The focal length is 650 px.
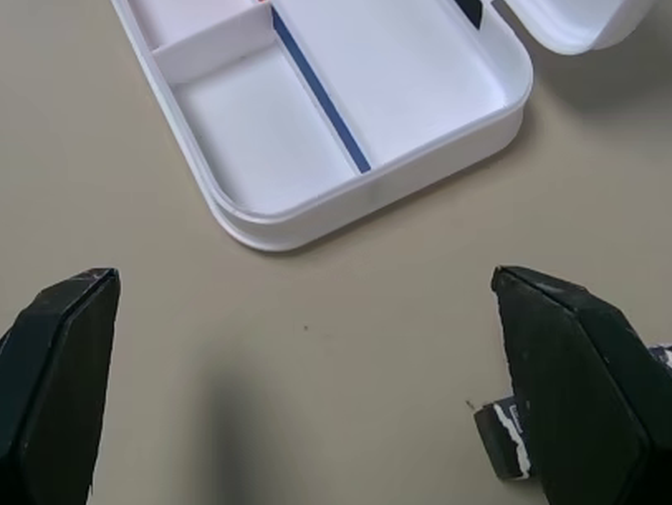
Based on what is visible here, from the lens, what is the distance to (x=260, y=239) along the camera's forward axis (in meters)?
0.16

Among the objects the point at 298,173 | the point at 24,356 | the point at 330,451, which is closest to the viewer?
the point at 24,356

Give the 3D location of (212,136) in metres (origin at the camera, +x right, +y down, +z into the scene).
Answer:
(-0.033, -0.031, 0.173)

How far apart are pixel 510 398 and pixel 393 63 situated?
0.09 metres

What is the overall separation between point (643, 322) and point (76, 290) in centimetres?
12.2

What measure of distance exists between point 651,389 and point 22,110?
17.4cm

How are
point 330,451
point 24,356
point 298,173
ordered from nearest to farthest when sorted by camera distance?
point 24,356 → point 330,451 → point 298,173

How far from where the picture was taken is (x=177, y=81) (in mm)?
180

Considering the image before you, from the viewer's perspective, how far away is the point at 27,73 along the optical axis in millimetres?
189

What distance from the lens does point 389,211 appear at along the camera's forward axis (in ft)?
0.55

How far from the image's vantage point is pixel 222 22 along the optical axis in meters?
0.17

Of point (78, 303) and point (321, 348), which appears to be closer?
point (78, 303)

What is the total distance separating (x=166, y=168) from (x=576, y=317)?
0.378 feet

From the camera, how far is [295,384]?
5.91 inches

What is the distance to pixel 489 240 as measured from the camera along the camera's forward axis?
0.16 meters

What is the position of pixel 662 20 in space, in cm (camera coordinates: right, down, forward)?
(8.7, -6.3, 18.7)

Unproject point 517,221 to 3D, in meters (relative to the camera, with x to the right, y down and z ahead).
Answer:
(0.043, -0.008, 0.164)

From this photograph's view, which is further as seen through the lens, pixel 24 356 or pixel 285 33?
pixel 285 33

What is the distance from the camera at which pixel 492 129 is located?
6.41 inches

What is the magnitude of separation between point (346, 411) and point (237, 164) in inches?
2.69

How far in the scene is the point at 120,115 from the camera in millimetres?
181
